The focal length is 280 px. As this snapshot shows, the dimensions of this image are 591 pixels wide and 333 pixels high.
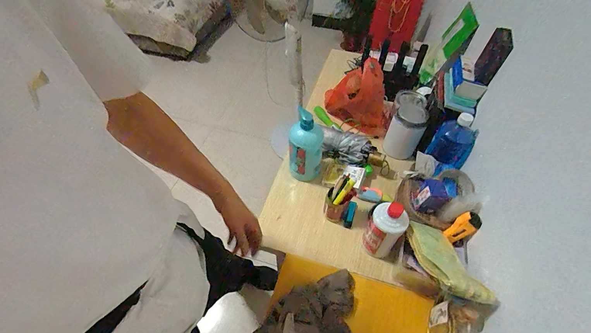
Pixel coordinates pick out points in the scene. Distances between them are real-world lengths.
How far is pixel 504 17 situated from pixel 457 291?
85.6cm

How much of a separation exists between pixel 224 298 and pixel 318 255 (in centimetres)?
79.1

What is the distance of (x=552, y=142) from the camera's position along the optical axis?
62.6 centimetres

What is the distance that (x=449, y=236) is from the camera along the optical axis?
2.151 feet

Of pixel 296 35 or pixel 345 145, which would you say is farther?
pixel 296 35

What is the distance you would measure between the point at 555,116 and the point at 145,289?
853 millimetres

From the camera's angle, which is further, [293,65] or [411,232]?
[293,65]

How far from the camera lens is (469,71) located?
781mm

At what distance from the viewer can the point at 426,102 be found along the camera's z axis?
0.905 meters

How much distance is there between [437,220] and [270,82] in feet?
4.338

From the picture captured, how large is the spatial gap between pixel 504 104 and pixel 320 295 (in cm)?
64.9

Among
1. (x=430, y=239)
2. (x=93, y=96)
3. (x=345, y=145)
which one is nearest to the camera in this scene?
(x=93, y=96)

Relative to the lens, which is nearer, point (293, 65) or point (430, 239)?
point (430, 239)

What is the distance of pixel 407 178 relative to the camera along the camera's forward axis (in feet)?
2.453

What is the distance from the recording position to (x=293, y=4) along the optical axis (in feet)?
4.151

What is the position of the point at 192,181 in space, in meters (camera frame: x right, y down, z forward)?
(-0.201, 0.030, 0.552)

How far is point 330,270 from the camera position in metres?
0.691

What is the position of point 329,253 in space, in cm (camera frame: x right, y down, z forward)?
(9.3, 23.5, 77.1)

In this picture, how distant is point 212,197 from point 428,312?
519 mm

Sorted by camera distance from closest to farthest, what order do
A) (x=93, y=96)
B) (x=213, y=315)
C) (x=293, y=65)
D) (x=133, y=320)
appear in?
(x=93, y=96), (x=133, y=320), (x=213, y=315), (x=293, y=65)

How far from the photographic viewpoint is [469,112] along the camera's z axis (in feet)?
2.498

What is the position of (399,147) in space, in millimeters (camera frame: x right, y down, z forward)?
(349, -64, 953)

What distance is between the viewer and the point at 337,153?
2.951ft
